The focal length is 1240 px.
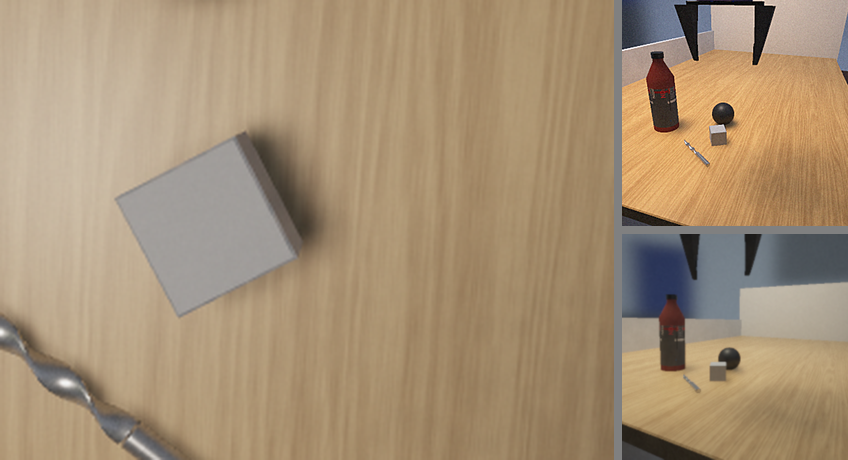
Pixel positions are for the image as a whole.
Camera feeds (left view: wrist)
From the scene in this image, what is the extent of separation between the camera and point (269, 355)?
381 mm

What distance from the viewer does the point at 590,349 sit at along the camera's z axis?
37.7 centimetres

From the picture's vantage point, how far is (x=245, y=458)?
38.5 centimetres

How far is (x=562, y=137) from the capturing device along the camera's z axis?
370 millimetres

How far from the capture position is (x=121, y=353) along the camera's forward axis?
1.254 feet

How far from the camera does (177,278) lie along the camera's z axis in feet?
1.119

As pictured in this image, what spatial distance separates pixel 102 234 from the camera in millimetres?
378
